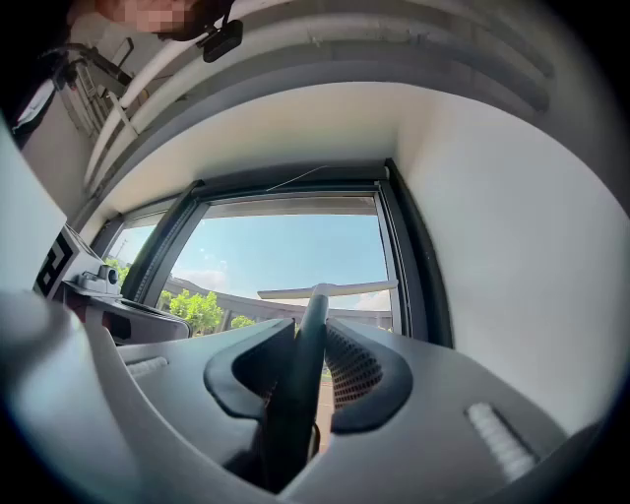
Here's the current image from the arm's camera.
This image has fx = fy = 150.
Operator: Give the depth of the spot at pixel (428, 299) relative to the camera.
A: 471 mm
B: 218 mm
Robot: B: 218 mm
Operator: quick check: the spot at pixel (228, 262) or the spot at pixel (344, 333) closer to cam?
A: the spot at pixel (228, 262)
B: the spot at pixel (344, 333)
Robot: B: the spot at pixel (344, 333)
Operator: Work out how far the spot at pixel (385, 235) is from the camera's viewpoint.
A: 562 mm
B: 375 mm
C: 841 mm
Robot: B: 375 mm
Operator: Is it the case that the spot at pixel (447, 307) is closer to the camera than the spot at pixel (422, 188)?
A: Yes
B: No
Robot: A: Yes
Operator: I need to know if the spot at pixel (422, 176) is closer than 600 mm to the camera.
A: Yes
B: No
Robot: A: Yes
Operator: Let me check the distance from the spot at pixel (422, 188) to the spot at pixel (422, 176).
A: 16 mm
B: 26 mm
Robot: B: 26 mm
